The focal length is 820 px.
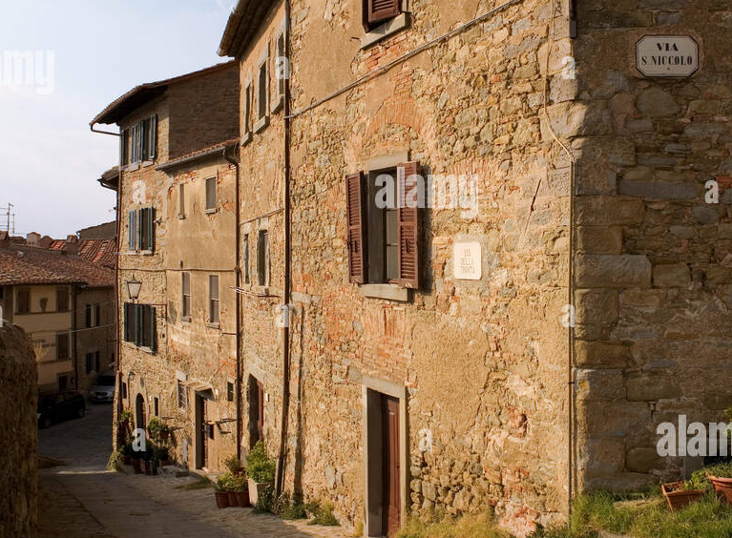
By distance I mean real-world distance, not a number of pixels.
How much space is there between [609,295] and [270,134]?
9312 mm

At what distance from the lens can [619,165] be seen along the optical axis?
6.61 metres

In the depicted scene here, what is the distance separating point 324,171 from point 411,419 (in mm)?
4151

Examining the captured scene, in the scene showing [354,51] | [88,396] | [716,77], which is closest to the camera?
[716,77]

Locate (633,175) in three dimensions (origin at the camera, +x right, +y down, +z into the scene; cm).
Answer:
(220, -77, 661)

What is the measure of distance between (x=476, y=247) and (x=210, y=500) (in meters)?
10.1

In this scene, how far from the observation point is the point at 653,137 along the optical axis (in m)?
6.60

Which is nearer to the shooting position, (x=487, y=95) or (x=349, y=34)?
(x=487, y=95)

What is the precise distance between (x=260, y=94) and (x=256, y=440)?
21.7ft

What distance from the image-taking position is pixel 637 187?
6616mm

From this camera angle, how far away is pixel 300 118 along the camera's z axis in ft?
41.9

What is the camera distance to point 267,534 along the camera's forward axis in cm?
1111

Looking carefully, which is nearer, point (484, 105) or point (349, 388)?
point (484, 105)

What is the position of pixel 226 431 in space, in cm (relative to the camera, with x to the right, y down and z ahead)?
(-293, 344, 1793)

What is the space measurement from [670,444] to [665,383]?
1.58 ft

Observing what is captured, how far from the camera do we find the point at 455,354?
8.36 meters

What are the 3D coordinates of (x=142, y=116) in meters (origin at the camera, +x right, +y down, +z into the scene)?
(-6.72, -4.62, 25.36)

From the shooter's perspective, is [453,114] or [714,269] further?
[453,114]

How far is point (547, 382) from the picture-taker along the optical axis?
703 cm

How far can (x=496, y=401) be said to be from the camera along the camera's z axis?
7.74 meters

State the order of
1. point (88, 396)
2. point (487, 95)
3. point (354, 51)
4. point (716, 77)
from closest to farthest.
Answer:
point (716, 77) → point (487, 95) → point (354, 51) → point (88, 396)

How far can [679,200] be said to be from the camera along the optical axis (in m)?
6.59

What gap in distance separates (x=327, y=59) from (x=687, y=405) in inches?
280
